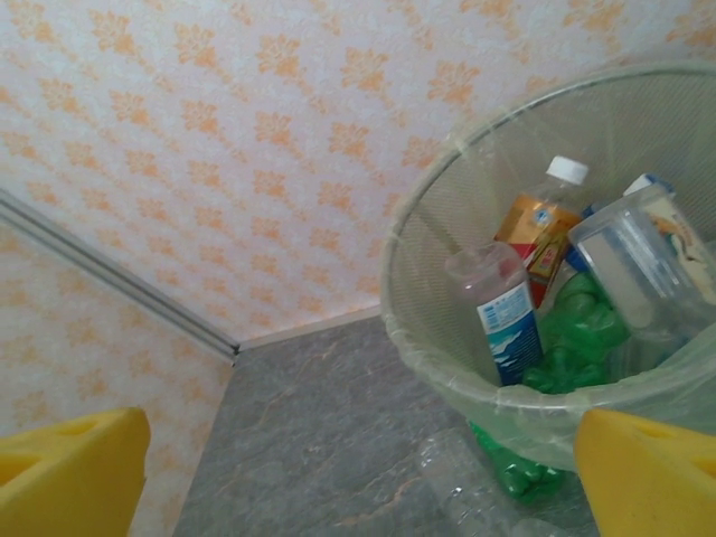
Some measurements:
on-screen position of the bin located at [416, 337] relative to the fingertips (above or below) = above
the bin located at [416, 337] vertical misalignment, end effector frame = down 0.101 meters
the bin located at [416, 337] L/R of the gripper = right
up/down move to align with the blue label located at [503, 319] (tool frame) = down 0.104 meters
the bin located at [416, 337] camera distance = 0.296 meters
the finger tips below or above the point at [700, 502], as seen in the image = above
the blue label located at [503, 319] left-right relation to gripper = right
